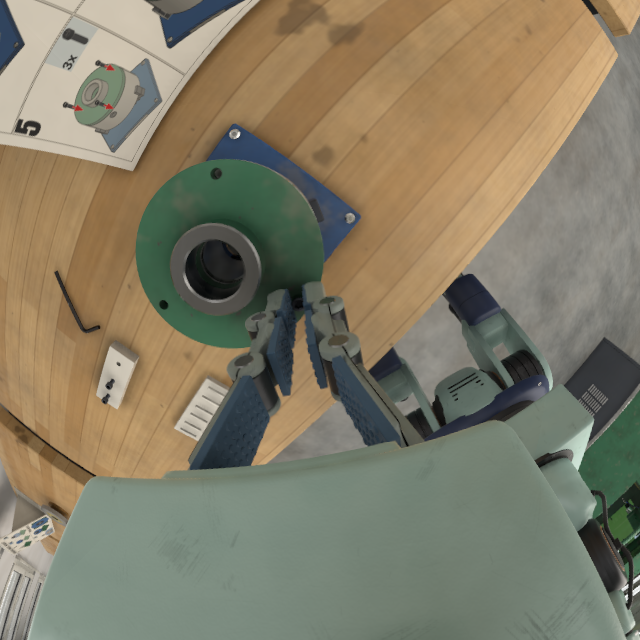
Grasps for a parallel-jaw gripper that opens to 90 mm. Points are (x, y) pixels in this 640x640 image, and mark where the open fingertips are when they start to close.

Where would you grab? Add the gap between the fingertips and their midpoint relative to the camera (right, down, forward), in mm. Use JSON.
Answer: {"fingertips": [[98, 364], [134, 388]], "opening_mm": 62, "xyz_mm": [-282, 79, 332]}

